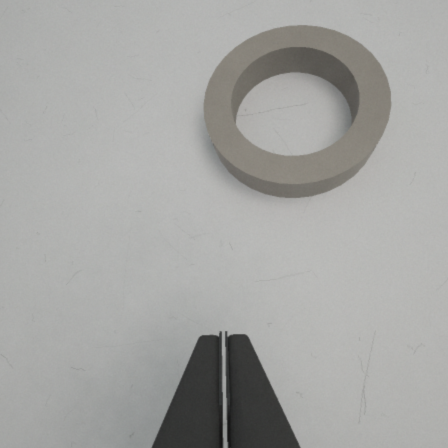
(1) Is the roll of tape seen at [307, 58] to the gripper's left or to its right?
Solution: Right.
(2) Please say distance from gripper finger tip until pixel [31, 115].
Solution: 24 centimetres.
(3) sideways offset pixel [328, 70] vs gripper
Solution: 7 centimetres to the right.
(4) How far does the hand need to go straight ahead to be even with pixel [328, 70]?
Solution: 14 centimetres.
